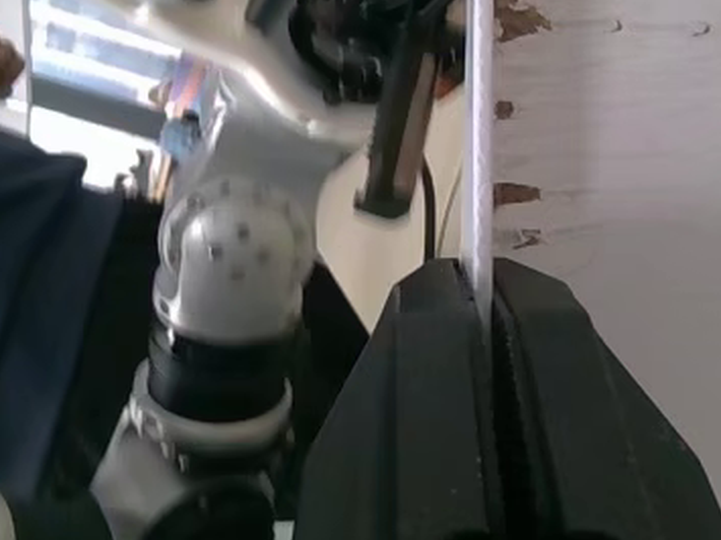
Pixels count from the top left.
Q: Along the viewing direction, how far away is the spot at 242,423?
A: 31.4 centimetres
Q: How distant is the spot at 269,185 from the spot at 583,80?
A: 17.4 centimetres
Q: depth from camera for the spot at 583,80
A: 11.3 centimetres
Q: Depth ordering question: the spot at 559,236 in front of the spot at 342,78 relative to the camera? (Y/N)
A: Y
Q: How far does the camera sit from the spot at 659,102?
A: 11.2 centimetres
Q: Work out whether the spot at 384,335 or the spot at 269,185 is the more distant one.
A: The spot at 269,185
